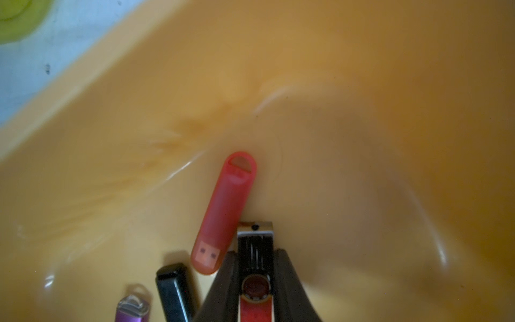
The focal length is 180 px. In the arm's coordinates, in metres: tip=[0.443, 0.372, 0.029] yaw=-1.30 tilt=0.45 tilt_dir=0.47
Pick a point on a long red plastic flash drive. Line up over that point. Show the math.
Long red plastic flash drive: at (225, 205)
Spot straight below the gripper: (255, 260)
Error right in the picture ~ -0.015 m
Error up in the picture ~ 0.027 m
Picture right, in the arm's axes = (cos(yaw), sin(yaw)) = (cos(-1.30), sin(-1.30)) = (0.267, -0.964)
Picture up, in the arm's axes = (-sin(yaw), cos(yaw)) = (0.964, 0.267)
Move = error right * picture right + error up * picture up = -0.015 * (0.267, -0.964) + 0.027 * (0.964, 0.267) = (0.022, 0.022) m
New position = tip + move = (0.443, 0.372) + (0.022, 0.022) = (0.465, 0.394) m
Distance to move = sqrt(0.022**2 + 0.022**2) = 0.031 m
Lined up to begin with (within 0.02 m)? 0.031 >= 0.02, so no
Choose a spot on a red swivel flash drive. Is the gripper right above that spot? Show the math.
Red swivel flash drive: at (255, 251)
Spot straight below the gripper: (255, 260)
Error right in the picture ~ 0.000 m
Error up in the picture ~ 0.009 m
Picture right, in the arm's axes = (cos(yaw), sin(yaw)) = (cos(-1.30), sin(-1.30)) = (0.267, -0.964)
Picture up, in the arm's axes = (-sin(yaw), cos(yaw)) = (0.964, 0.267)
Move = error right * picture right + error up * picture up = 0.000 * (0.267, -0.964) + 0.009 * (0.964, 0.267) = (0.009, 0.002) m
New position = tip + move = (0.443, 0.372) + (0.009, 0.002) = (0.452, 0.374) m
Distance to move = sqrt(0.009**2 + 0.002**2) = 0.009 m
Lined up (within 0.02 m)? 0.009 < 0.02, so yes
